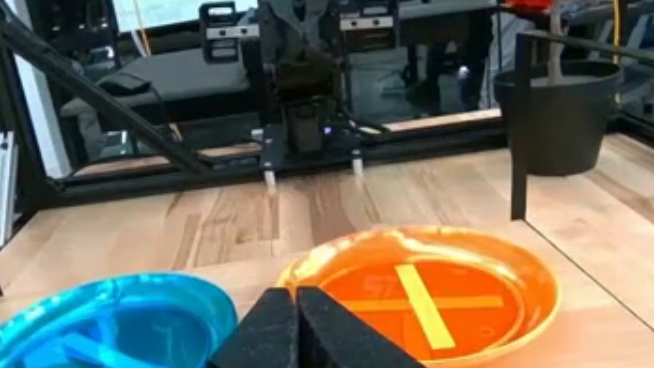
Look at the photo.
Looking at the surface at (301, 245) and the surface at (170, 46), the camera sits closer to the surface at (301, 245).
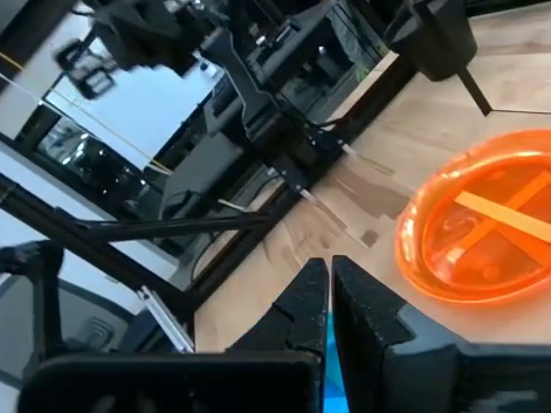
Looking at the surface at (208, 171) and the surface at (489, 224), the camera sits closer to the surface at (489, 224).
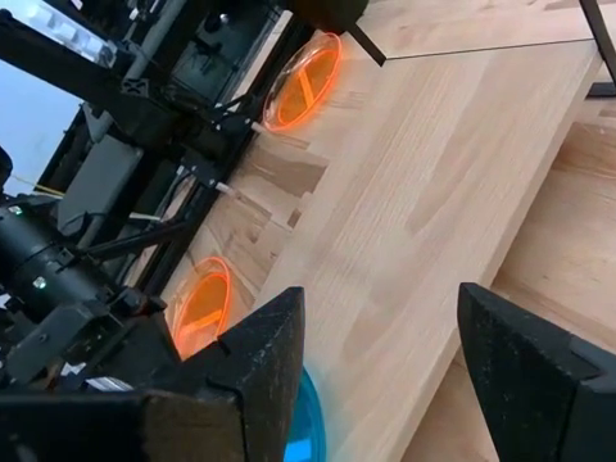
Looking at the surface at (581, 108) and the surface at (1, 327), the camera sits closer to the surface at (581, 108).
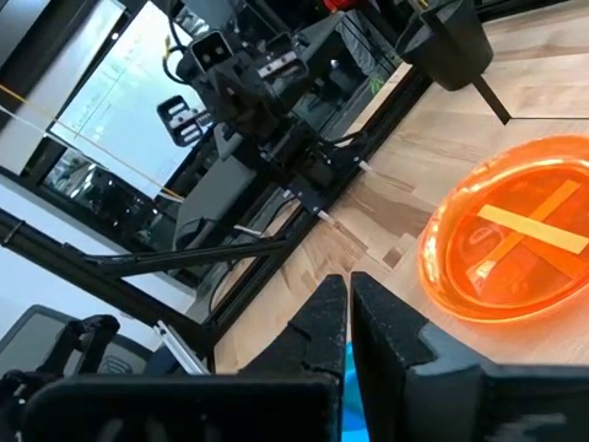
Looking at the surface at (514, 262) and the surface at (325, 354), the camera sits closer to the surface at (325, 354).
